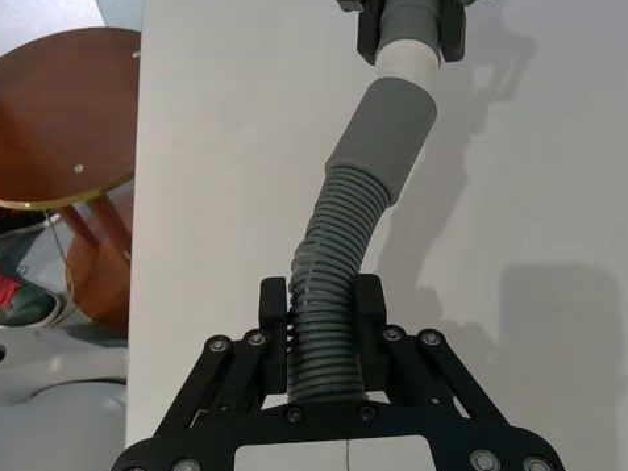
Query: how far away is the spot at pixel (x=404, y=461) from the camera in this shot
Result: Approximately 10.7 centimetres.
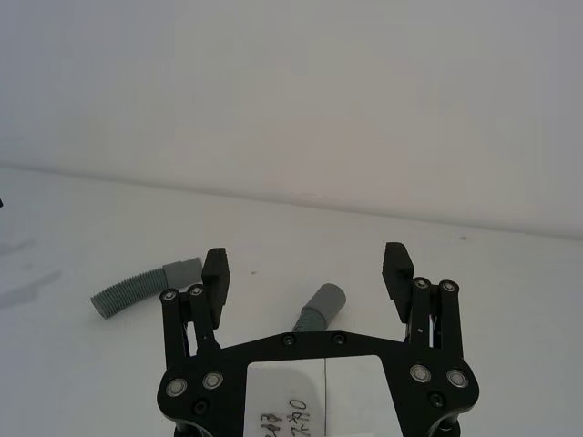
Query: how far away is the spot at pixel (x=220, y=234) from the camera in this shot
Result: Approximately 43.6 centimetres.
